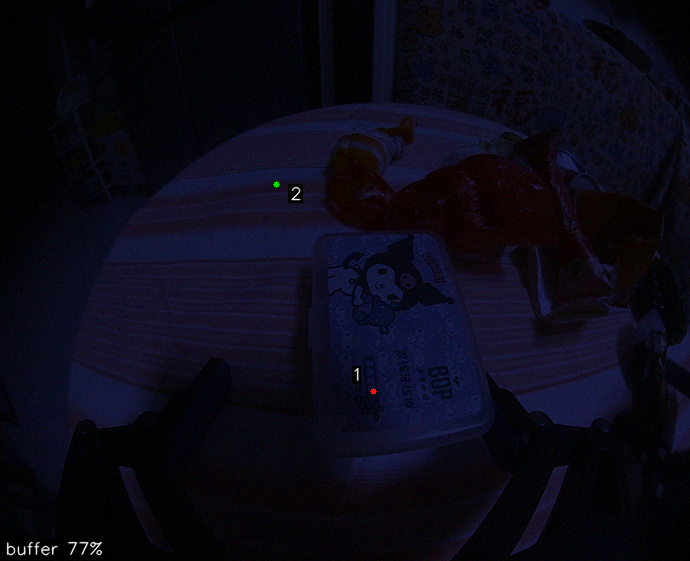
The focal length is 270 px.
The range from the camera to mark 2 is 190 mm.
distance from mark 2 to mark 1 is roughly 171 mm
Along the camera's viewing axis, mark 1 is 73 mm out.
